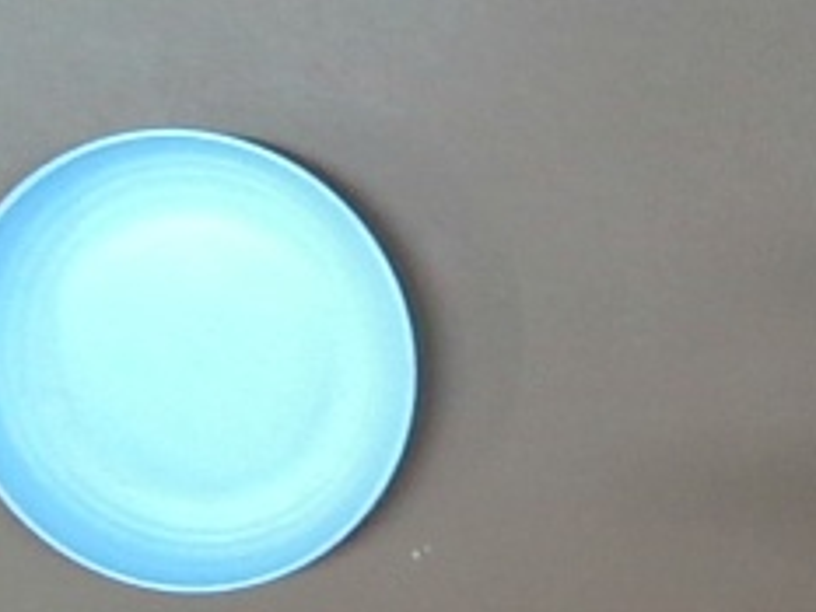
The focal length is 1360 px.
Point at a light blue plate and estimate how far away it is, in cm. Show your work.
Position in the image: (180, 319)
Opposite edges: (182, 131), (182, 589)
Span in the image = 589 - 131 = 458 px
Real span ≈ 19.5 cm
Distance = focal length × real span / span in the image = 1360 × 19.5 / 458 = 57.9 cm
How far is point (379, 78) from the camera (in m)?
0.563
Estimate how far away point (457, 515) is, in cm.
59.9
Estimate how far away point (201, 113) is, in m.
0.566
